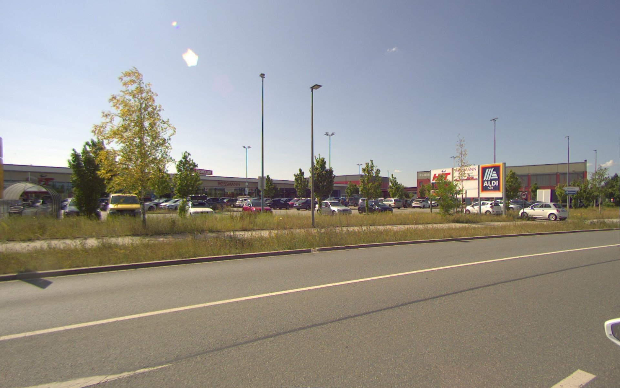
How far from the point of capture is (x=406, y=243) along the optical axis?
11228 millimetres

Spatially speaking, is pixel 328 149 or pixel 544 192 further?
pixel 544 192

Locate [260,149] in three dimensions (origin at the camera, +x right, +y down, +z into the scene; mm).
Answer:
(-3887, -3315, 23678)

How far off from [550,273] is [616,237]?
10.4 m

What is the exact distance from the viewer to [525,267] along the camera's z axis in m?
6.95

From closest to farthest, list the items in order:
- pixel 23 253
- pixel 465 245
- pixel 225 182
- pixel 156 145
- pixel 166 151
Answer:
pixel 23 253
pixel 465 245
pixel 156 145
pixel 166 151
pixel 225 182

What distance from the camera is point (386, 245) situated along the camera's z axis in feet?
35.2

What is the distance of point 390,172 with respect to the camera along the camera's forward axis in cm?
5994

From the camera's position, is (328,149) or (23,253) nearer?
(23,253)

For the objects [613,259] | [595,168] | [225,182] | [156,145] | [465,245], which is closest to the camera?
[613,259]

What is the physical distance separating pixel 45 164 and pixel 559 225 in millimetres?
63848

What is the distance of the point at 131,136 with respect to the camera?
13186 millimetres

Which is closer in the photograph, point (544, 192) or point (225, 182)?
point (544, 192)

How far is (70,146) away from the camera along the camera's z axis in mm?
16804

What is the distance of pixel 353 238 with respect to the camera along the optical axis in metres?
11.9

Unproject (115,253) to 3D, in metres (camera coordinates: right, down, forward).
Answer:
(-5.02, 1.39, 8.12)

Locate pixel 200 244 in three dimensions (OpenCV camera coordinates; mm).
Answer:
(-3287, 1376, 9355)

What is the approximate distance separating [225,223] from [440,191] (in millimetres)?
15474

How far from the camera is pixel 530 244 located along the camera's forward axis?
1097 centimetres

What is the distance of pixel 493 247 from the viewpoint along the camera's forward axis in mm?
10234

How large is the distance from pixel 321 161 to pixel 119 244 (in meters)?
18.1

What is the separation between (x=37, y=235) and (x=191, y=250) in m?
6.47

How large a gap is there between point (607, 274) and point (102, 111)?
663 inches
